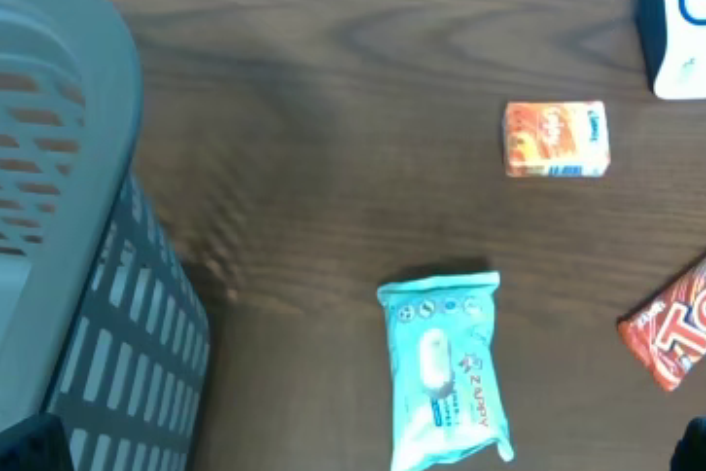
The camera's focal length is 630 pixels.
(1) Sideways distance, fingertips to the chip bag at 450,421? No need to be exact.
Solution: The side-to-side move that centers the gripper on the chip bag at 450,421 is 0.05 m to the right.
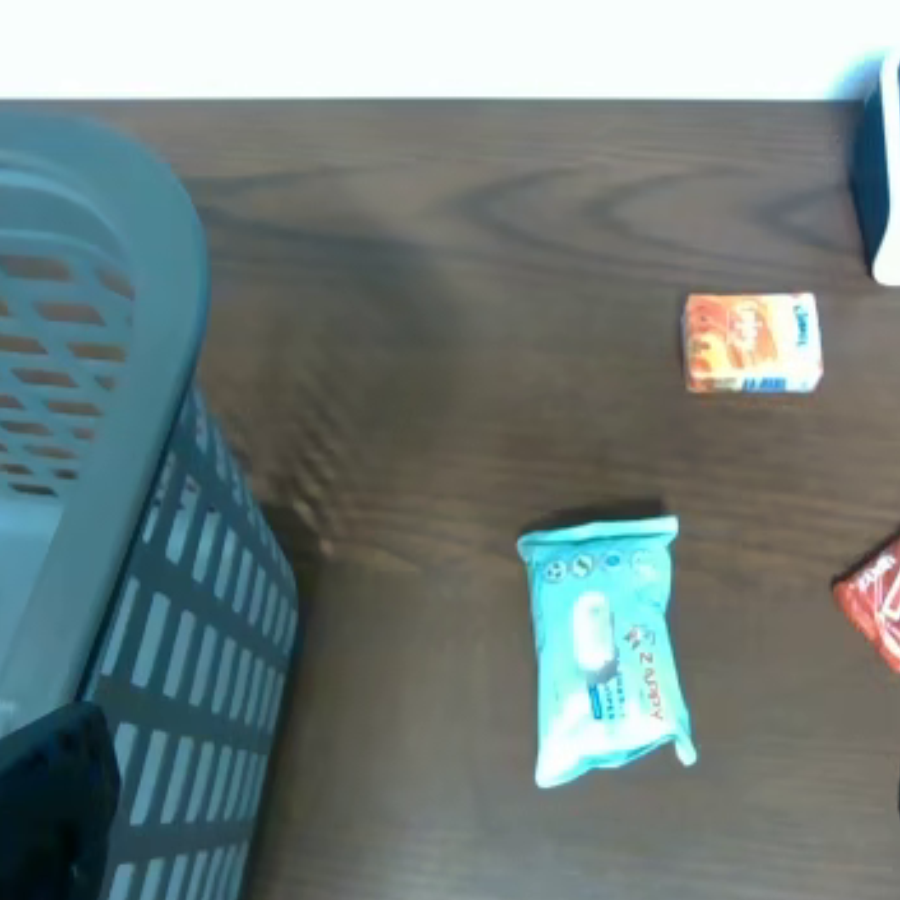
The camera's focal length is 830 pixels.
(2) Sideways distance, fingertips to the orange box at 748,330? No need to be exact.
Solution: The side-to-side move that centers the gripper on the orange box at 748,330 is 0.14 m to the right.
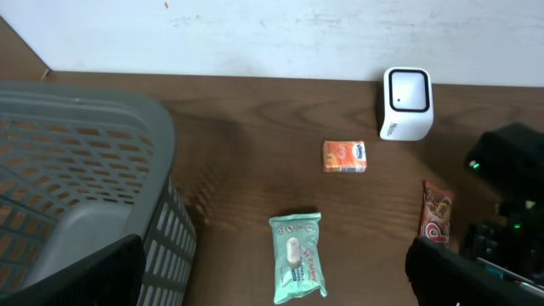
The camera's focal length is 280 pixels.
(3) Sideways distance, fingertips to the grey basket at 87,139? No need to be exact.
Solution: The side-to-side move that centers the gripper on the grey basket at 87,139 is 0.20 m to the left.
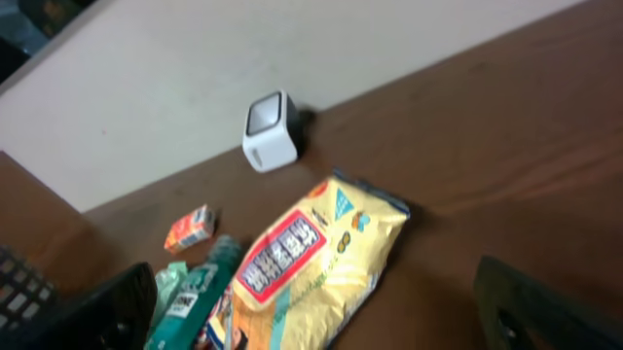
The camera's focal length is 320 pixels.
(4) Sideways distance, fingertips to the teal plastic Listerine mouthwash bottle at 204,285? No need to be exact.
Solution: The side-to-side move that centers the gripper on the teal plastic Listerine mouthwash bottle at 204,285 is 0.11 m to the left.
